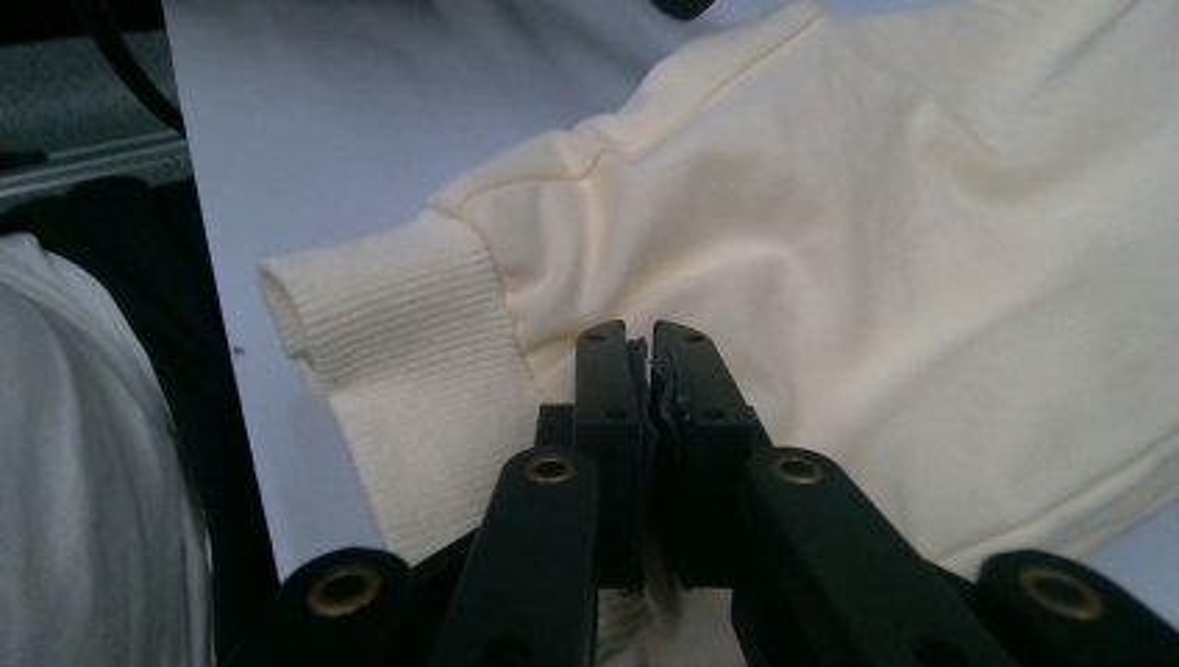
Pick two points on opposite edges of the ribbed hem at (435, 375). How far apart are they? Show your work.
Actual size ≈ 3.7 cm
Opposite edges: (335, 414), (514, 345)
Size in the image = √((514 − 335)² + (414 − 345)²) = 192 px
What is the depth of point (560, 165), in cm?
14.6
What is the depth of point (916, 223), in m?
0.166
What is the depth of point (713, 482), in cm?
7.6
